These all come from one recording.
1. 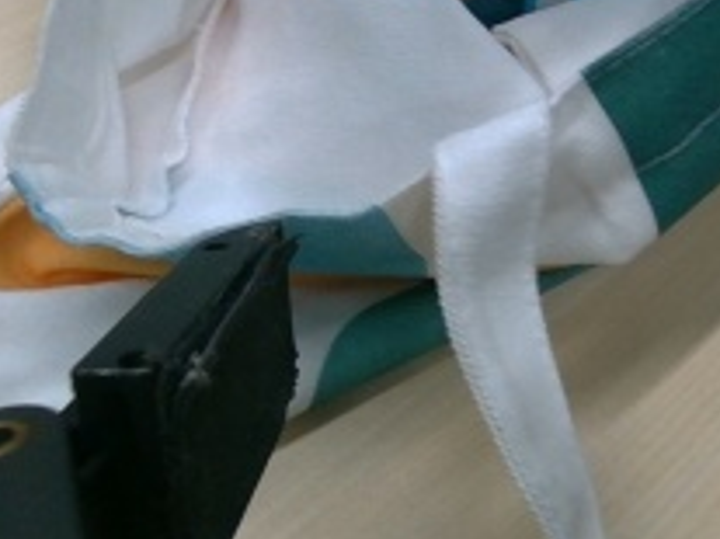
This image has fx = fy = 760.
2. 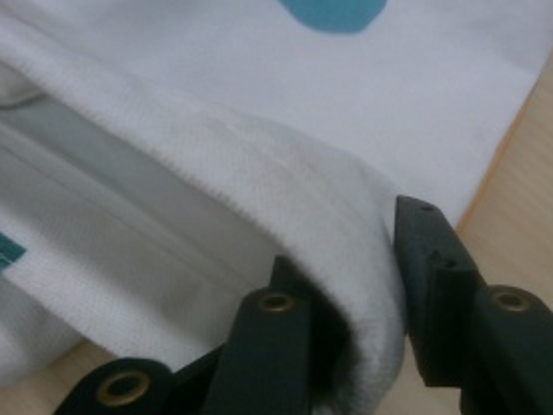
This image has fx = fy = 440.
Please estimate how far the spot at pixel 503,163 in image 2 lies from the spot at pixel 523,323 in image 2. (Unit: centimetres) about 14.7 cm
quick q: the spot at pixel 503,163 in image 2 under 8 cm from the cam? nope
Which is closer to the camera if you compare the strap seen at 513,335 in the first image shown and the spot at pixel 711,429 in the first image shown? the strap seen at 513,335 in the first image shown
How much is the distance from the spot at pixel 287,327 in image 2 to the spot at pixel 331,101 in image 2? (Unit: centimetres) about 13.7 cm
